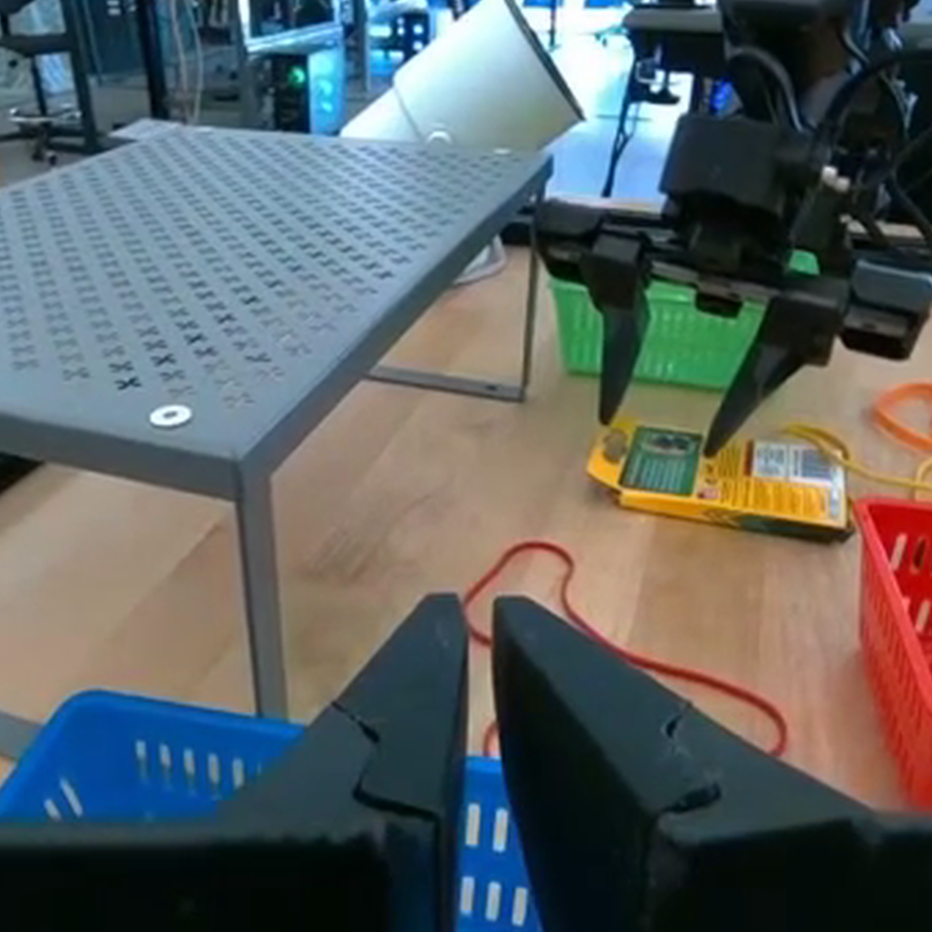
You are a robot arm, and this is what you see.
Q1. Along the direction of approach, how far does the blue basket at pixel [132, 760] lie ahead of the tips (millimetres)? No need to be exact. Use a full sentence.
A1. Measured along the approach axis, the fingertips are short of the blue basket at pixel [132, 760] by 99 millimeters.

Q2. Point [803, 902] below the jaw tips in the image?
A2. Yes.

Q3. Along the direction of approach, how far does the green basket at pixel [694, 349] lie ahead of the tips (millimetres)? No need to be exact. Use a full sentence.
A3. Measured along the approach axis, the fingertips are short of the green basket at pixel [694, 349] by 403 millimeters.

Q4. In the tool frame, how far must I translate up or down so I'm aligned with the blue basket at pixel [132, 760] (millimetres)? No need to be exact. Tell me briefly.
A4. Move 98 millimeters down.

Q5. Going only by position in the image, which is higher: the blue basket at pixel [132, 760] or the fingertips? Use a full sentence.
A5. In the image, the fingertips appear higher than the blue basket at pixel [132, 760].

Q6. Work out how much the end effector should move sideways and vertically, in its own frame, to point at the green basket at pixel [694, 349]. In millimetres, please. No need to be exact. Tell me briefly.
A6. You'd move 157 millimeters to the right and 53 millimeters down.

